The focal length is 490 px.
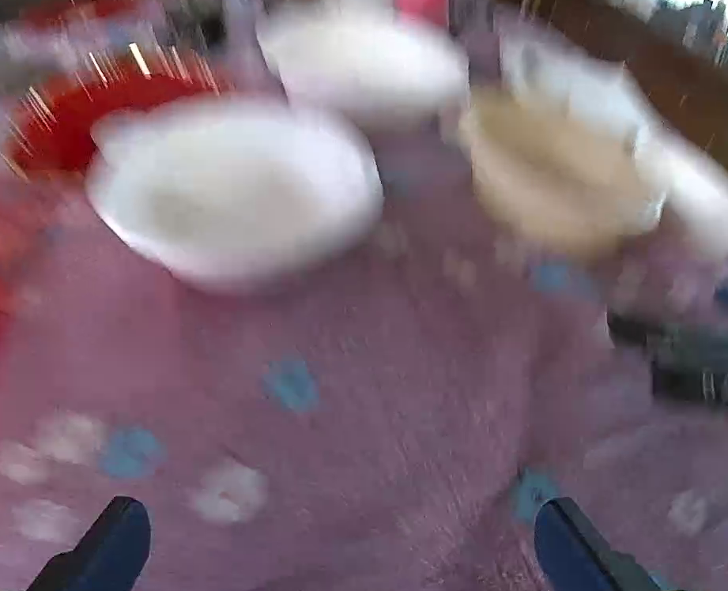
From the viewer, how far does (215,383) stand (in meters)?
0.196

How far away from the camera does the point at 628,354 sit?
9.66 inches

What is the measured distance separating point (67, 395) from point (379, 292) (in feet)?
0.513

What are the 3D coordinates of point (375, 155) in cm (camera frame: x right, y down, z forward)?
(0.9, -9.9, 33.3)

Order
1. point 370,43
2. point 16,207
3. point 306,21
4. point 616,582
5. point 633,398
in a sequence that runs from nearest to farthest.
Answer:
point 616,582 → point 633,398 → point 16,207 → point 306,21 → point 370,43

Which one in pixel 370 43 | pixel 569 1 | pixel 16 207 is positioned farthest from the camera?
pixel 569 1

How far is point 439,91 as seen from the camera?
0.316 m

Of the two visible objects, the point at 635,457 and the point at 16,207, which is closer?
the point at 635,457

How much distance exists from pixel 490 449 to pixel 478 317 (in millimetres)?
74

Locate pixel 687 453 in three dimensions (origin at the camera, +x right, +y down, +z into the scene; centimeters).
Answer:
(17.7, 7.8, 21.0)

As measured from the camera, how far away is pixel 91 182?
277 millimetres

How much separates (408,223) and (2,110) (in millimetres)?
393

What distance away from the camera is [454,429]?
0.198 meters

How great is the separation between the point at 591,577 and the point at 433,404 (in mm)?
133

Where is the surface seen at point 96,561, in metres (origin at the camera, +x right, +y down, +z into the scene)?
(-0.050, 0.048, 0.070)

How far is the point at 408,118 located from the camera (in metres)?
0.358

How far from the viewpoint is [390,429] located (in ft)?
0.634

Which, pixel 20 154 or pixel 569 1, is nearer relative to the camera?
pixel 20 154

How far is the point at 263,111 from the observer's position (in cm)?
26.0

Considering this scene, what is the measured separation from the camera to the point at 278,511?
0.529 ft

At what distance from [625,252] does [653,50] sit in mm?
1060

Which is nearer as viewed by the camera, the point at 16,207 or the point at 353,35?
the point at 16,207
